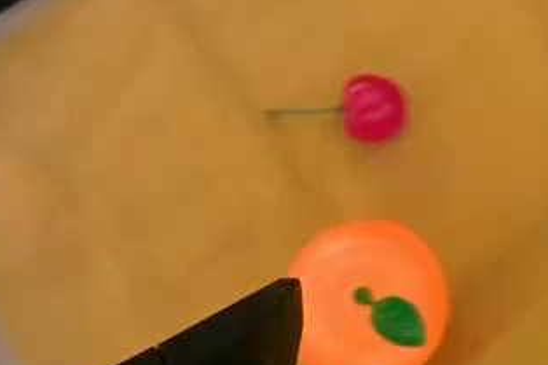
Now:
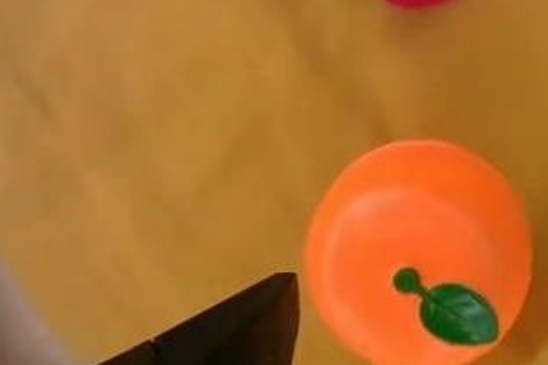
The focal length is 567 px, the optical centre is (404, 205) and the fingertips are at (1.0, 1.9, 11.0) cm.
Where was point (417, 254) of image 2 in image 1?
[370, 277]
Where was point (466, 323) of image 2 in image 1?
[405, 328]
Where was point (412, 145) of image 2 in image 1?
[366, 219]
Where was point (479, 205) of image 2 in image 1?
[414, 250]
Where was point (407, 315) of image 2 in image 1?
[361, 321]
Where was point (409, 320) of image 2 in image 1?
[363, 325]
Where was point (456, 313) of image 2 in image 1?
[398, 319]
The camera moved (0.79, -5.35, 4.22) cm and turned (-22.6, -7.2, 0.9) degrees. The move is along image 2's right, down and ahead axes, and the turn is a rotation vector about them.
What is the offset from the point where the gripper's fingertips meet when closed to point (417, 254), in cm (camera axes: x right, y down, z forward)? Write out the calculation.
In image 1: (370, 277)
Lens distortion: small
Without the rotation = (370, 277) rotated by (22.6, 7.2, -0.9) degrees = (442, 49)
Disparity in y = 49 - 254 = -205 px
Pixels from centre = 49 - 205 = -156 px
Depth = (focal length * move down - pixels from centre * move ahead) / disparity = (567 * (-5.35) - (-156) * 4.22) / (-205) = (-3033.45 - (-658.32)) / (-205) = -2375.13 / (-205) = 11.6 cm
Right of the camera = (x - centre x) * depth / focal length = (417 - 404) * 11.6 / 567 = 0.3 cm
Down from the camera = (y - centre y) * depth / focal length = (254 - 205) * 11.6 / 567 = 1.0 cm
Offset = (right, down, depth) - fingertips = (0.3, 1.0, 11.6) - (1.0, 1.9, 11.0) = (-0.7, -0.9, 0.6) cm
Between the fingers? maybe
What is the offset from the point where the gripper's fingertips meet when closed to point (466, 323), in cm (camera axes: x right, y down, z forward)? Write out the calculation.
In image 1: (405, 328)
Lens distortion: small
Without the rotation = (405, 328) rotated by (22.6, 7.2, -0.9) degrees = (478, 101)
Disparity in y = 101 - 323 = -222 px
Pixels from centre = 101 - 205 = -104 px
Depth = (focal length * move down - pixels from centre * move ahead) / disparity = (567 * (-5.35) - (-104) * 4.22) / (-222) = (-3033.45 - (-438.88)) / (-222) = -2594.57 / (-222) = 11.7 cm
Right of the camera = (x - centre x) * depth / focal length = (466 - 404) * 11.7 / 567 = 1.3 cm
Down from the camera = (y - centre y) * depth / focal length = (323 - 205) * 11.7 / 567 = 2.4 cm
Offset = (right, down, depth) - fingertips = (1.3, 2.4, 11.7) - (1.0, 1.9, 11.0) = (0.3, 0.5, 0.7) cm
Between the fingers? maybe
